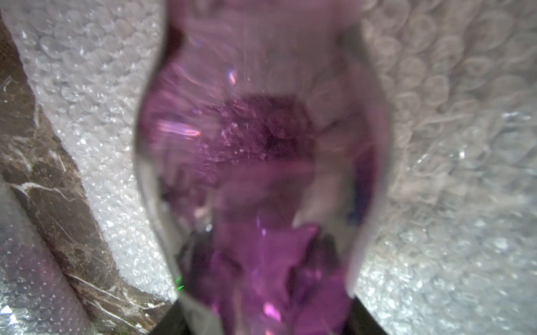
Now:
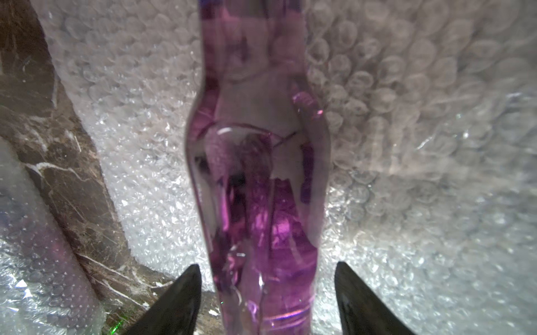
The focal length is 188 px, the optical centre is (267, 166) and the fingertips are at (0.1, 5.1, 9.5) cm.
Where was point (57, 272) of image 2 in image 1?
[44, 295]
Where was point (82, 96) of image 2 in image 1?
[61, 116]
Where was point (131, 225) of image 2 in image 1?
[117, 246]
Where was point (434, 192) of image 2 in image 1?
[430, 215]
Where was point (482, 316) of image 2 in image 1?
out of view
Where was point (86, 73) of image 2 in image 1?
[64, 93]
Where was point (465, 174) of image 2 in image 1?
[462, 196]
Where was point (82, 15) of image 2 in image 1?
[58, 34]
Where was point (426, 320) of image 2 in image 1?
out of view
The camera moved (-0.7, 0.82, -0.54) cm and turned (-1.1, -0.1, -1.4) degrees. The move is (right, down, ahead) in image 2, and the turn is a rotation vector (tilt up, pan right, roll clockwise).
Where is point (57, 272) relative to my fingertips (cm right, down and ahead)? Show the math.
Match in image 1: (44, 295)
Lens distortion: small
With the camera's turn undone = (44, 295) rotated by (1.1, 0.1, 1.4) degrees = (45, 284)
Disparity in x = 45 − 57 = -12 px
Pixels from centre = 45 − 267 = -222 px
Depth = (focal length × move right − pixels from centre × move ahead) ÷ disparity = (188 × (-0.7) − (-222) × (-0.54)) ÷ (-12) = (-131.6 − 119.88) ÷ (-12) = -251.48 ÷ (-12) = 21.0 cm
Right of the camera ≈ -23.5 cm
Down from the camera ≈ 11.1 cm
From the fingertips = (right, down, depth) − fingertips = (-23.5, 11.1, 21.0) − (0.1, 5.1, 9.5) = (-23.6, 6.0, 11.5) cm
Between the fingers? no
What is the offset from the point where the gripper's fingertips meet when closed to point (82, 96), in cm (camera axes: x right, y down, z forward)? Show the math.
Match in image 1: (61, 116)
Lens distortion: small
With the camera's turn undone = (61, 116) rotated by (1.1, 0.1, 1.4) degrees = (62, 107)
Disparity in x = 62 − 82 = -20 px
Pixels from centre = 62 − 267 = -205 px
Depth = (focal length × move right − pixels from centre × move ahead) ÷ disparity = (188 × (-0.7) − (-205) × (-0.54)) ÷ (-20) = (-131.6 − 110.7) ÷ (-20) = -242.3 ÷ (-20) = 12.1 cm
Right of the camera ≈ -11.9 cm
Down from the camera ≈ -4.3 cm
From the fingertips = (right, down, depth) − fingertips = (-11.9, -4.3, 12.1) − (0.1, 5.1, 9.5) = (-12.0, -9.4, 2.6) cm
Between the fingers? no
